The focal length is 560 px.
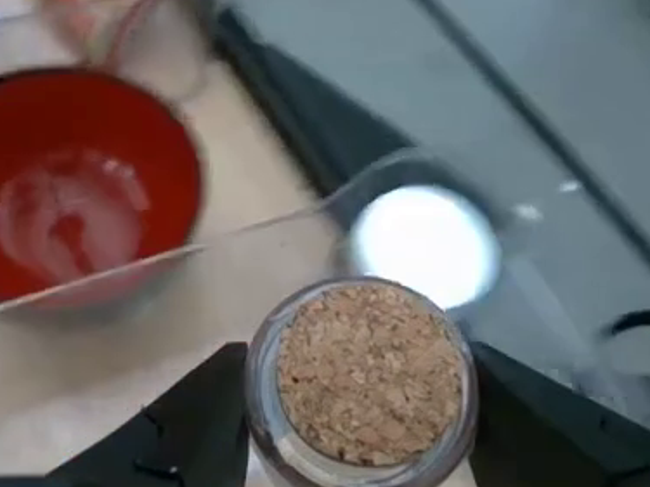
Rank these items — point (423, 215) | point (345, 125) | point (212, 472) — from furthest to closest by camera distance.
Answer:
point (345, 125), point (423, 215), point (212, 472)

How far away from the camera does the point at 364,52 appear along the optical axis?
5.045 feet

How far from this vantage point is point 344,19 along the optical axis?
62.55 inches

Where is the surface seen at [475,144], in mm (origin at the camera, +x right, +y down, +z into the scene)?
(382, -251, 1456)

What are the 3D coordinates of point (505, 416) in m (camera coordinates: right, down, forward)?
(0.026, 0.025, 0.082)

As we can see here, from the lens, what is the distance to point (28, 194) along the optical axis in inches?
9.41

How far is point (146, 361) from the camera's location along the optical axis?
252 millimetres

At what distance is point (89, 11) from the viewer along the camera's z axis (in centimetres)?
30.0

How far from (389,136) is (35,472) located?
0.257 meters

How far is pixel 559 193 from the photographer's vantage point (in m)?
1.433

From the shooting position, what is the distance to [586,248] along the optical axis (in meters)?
1.365

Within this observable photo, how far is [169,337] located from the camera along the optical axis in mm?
260

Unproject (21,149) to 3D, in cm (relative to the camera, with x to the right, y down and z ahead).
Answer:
(-13.4, -4.1, 24.0)

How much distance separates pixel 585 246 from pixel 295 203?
4.044 ft

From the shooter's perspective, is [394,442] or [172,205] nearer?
[394,442]

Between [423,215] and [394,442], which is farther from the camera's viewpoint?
[423,215]

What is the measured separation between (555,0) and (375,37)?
67.8 cm

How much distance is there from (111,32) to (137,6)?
0.066 feet

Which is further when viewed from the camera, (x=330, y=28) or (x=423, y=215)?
(x=330, y=28)

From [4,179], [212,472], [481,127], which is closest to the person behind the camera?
[212,472]

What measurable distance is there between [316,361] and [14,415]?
203mm

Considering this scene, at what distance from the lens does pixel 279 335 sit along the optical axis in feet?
0.285

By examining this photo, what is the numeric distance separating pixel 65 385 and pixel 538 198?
4.412 ft
